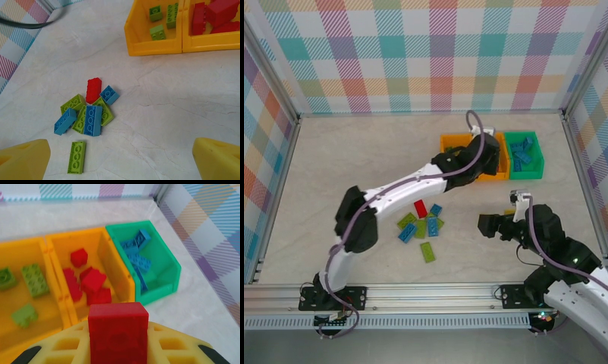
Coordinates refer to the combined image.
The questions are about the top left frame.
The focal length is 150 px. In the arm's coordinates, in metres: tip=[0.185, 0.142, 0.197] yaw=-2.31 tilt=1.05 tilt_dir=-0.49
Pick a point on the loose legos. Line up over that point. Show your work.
Loose legos: pixel (89, 112)
Where the gripper would land: (168, 165)
Error right in the picture ≈ -0.144 m
Error up in the picture ≈ 0.107 m
Picture right, in the arm's axes = (cos(yaw), sin(yaw)) = (cos(-2.31), sin(-2.31)) = (-0.674, -0.739)
Picture up, in the arm's axes = (-sin(yaw), cos(yaw)) = (0.739, -0.674)
Move = error right × picture right + error up × picture up = -0.144 × (-0.674, -0.739) + 0.107 × (0.739, -0.674) = (0.176, 0.034) m
New position = tip + move = (0.185, 0.142) + (0.176, 0.034) = (0.361, 0.176) m
Distance to move = √(0.176² + 0.034²) = 0.179 m
Lined up before the move (within 0.02 m)? 0.179 ≥ 0.02, so no
